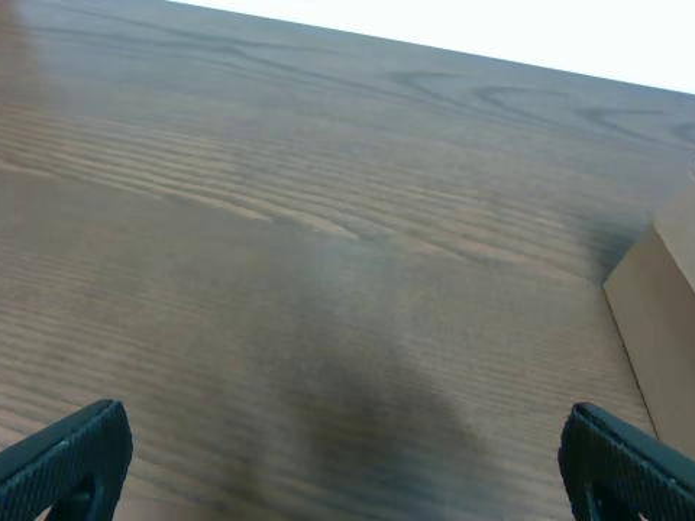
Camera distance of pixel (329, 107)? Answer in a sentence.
Pixel (329, 107) is at a depth of 0.435 m.
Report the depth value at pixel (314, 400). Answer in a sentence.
The distance from the camera to pixel (314, 400) is 0.237 m.
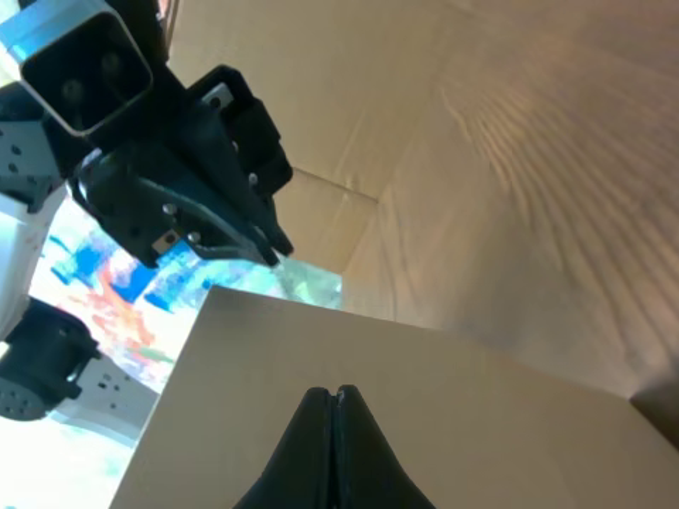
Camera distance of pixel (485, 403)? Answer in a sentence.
Pixel (485, 403) is at a depth of 0.197 m.
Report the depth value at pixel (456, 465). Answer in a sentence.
The distance from the camera to pixel (456, 465) is 0.152 m.
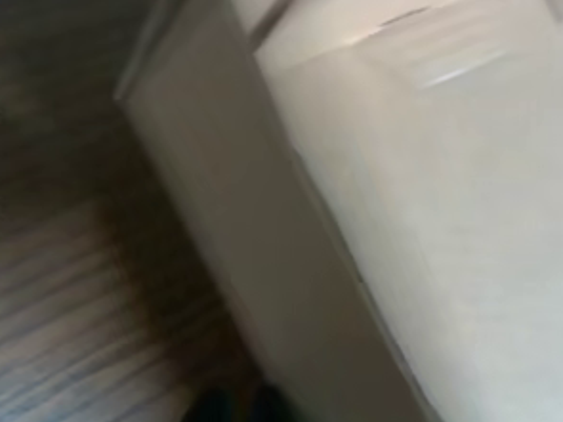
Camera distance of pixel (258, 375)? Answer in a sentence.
Pixel (258, 375) is at a depth of 0.192 m.
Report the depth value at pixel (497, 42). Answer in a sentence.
The distance from the camera to pixel (497, 42) is 0.130 m.
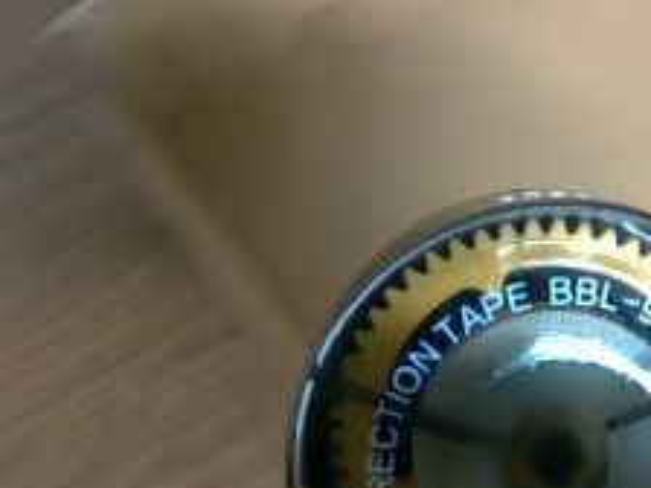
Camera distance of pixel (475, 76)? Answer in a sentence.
Pixel (475, 76) is at a depth of 0.232 m.
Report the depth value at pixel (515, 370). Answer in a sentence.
The distance from the camera to pixel (515, 370) is 0.082 m.
